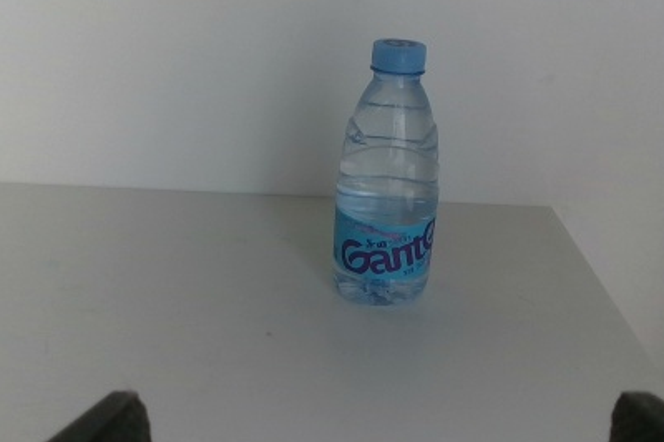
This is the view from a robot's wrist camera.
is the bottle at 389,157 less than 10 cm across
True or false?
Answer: true
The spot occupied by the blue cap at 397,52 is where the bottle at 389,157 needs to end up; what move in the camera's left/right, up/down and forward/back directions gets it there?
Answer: right by 0.4 cm, up by 6.3 cm and back by 1.1 cm
